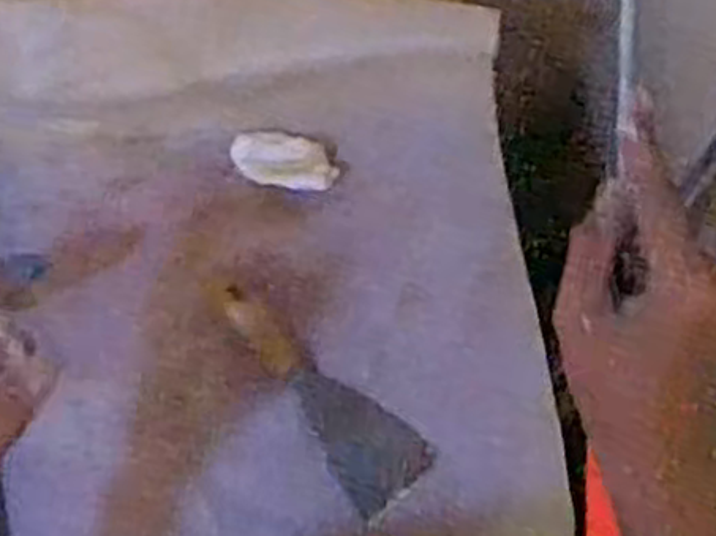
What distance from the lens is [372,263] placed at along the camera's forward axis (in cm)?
68.6

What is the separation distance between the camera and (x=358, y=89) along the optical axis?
26.85 inches

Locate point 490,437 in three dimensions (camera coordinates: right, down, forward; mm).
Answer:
(77, 98, 678)

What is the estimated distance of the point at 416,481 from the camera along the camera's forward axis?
67.0cm

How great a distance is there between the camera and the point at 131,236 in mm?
685

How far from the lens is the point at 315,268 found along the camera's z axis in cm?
68.5

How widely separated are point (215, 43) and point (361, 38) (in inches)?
3.40

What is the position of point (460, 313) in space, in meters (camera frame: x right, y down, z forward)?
(0.060, 0.027, 0.690)

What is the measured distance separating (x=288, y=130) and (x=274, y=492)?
211 mm

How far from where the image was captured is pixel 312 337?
2.232ft

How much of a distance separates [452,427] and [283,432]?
3.86 inches

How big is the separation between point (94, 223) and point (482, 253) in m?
0.231

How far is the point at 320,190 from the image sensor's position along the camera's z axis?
68.4 centimetres

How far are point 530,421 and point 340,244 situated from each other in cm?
15.1

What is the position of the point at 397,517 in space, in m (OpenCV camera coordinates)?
(0.023, 0.143, 0.665)

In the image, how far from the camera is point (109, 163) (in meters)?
0.688

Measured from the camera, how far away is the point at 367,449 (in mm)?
672

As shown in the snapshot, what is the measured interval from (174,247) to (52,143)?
0.096m
